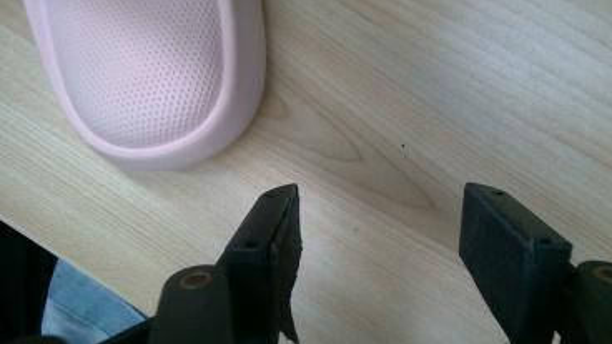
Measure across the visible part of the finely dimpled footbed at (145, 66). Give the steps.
Actual span ≈ 6.6 cm
Opposite edges: (57, 66), (222, 66)
Apparent span = 222 − 57 = 165 px
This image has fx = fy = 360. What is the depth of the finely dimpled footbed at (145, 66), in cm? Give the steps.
Depth = focal length × actual span / apparent span = 360 × 6.6 / 165 = 14.4 cm
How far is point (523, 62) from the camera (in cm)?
15.8
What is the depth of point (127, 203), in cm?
17.2
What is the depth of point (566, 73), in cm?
15.7
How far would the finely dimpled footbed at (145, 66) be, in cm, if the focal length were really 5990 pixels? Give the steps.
Depth = focal length × actual span / apparent span = 5990 × 6.6 / 165 = 239.6 cm
